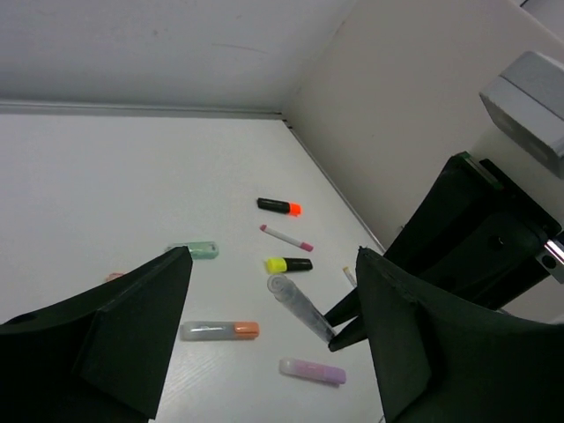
How far ahead along the tool axis is the orange highlighter at (192, 330) from the TCP (millimeters)?
Answer:
98
How far do I shift left or right to line up with the orange highlighter at (192, 330) (millimeters)? Count right as positive.
Answer:
-120
